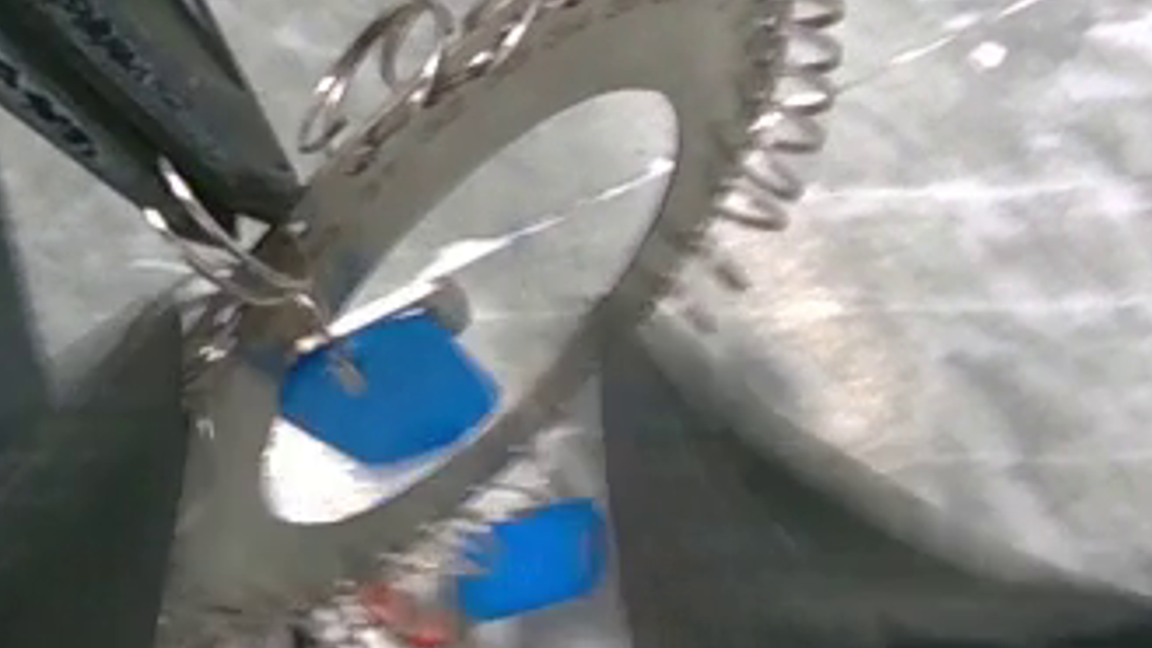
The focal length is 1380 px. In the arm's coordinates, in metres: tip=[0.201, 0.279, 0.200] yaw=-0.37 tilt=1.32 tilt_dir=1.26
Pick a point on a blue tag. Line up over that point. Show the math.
Blue tag: at (537, 562)
Where the gripper would land: (614, 571)
Gap right in the picture ≈ -0.014 m
Gap up in the picture ≈ 0.000 m
Picture right, in the arm's axes = (cos(yaw), sin(yaw)) = (cos(-0.37), sin(-0.37)) = (0.932, -0.362)
Picture up, in the arm's axes = (-sin(yaw), cos(yaw)) = (0.362, 0.932)
Move = gap right × picture right + gap up × picture up = -0.014 × (0.932, -0.362) + 0.000 × (0.362, 0.932) = (-0.013, 0.005) m
New position = tip + move = (0.201, 0.279) + (-0.013, 0.005) = (0.188, 0.284) m
Length of the move = √((-0.013)² + 0.005²) = 0.014 m
Lined up already (within 0.02 m)? 0.014 < 0.02, so yes
